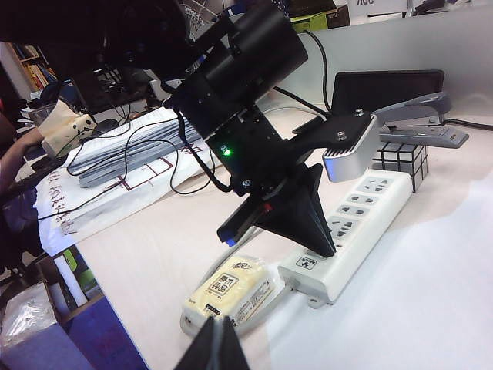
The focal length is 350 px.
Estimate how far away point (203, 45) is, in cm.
27.6
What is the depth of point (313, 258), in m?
0.340
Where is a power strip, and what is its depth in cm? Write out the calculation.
Location: (372, 204)
Endpoints: (330, 212), (370, 250)
Apparent size = √((370 − 330)² + (250 − 212)²) = 55 px
True size ≈ 5.8 cm
Depth = focal length × true size ÷ apparent size = 350 × 5.8 ÷ 55 = 36.9 cm
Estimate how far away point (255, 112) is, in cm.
30.0
